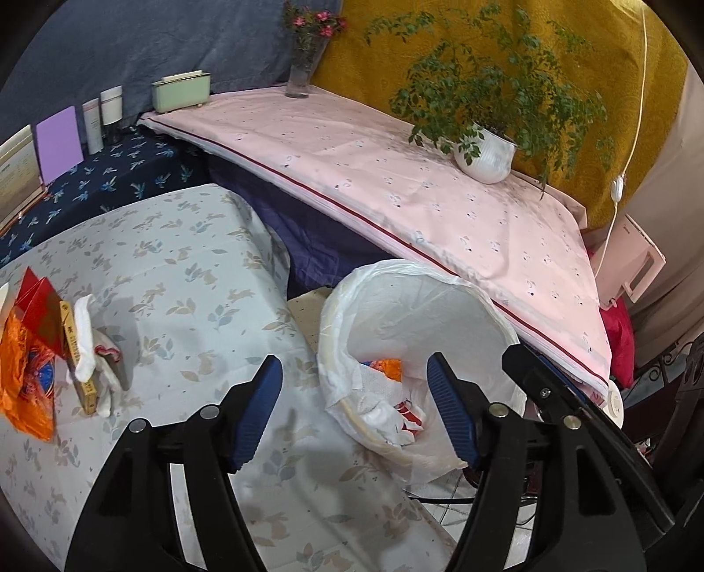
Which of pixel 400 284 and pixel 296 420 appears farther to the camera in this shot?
pixel 400 284

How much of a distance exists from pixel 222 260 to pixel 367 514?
30.5 cm

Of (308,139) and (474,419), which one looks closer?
(474,419)

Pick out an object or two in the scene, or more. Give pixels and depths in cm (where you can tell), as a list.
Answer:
- orange wrapper [22, 370]
- pink-covered table [396, 176]: 48.4 cm
- green box [181, 90]: 53.3 cm
- purple card [57, 141]
- potted plant [484, 154]: 53.9 cm
- white bag [440, 282]: 35.1 cm

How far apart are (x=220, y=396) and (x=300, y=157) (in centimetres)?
38.0

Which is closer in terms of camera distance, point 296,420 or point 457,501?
point 296,420

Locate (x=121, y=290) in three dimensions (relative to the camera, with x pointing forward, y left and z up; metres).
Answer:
(0.231, 0.272, -0.005)

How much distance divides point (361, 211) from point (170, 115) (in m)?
0.68

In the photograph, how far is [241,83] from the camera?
80.7cm

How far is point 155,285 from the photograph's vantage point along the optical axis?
0.25m

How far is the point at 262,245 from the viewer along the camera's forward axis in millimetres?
525

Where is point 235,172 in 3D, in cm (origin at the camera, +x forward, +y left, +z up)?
(65.4, 32.6, 31.4)

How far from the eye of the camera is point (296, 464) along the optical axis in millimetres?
178

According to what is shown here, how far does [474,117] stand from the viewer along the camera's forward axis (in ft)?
1.84

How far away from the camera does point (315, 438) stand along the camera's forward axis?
19.5 cm

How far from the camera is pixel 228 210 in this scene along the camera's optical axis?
365 mm

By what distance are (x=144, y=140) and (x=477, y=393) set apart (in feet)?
3.23

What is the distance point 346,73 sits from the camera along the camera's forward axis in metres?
0.85
